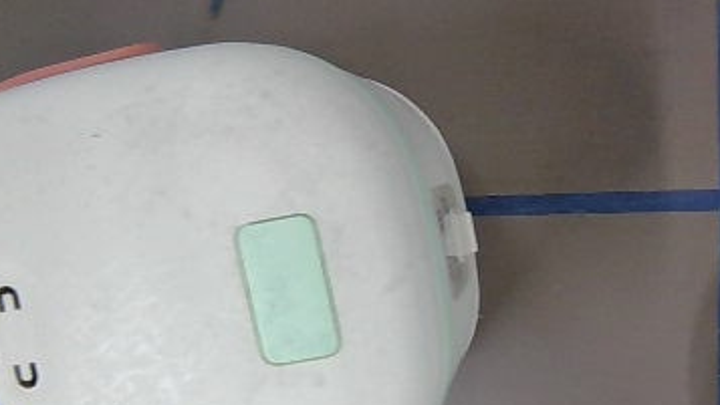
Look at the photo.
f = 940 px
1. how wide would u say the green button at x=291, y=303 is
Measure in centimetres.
Close to 2.5 cm.
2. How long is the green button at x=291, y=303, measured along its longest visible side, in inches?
Somewhere around 1.7 in.
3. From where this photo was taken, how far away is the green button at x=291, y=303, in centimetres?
About 29.0 cm.
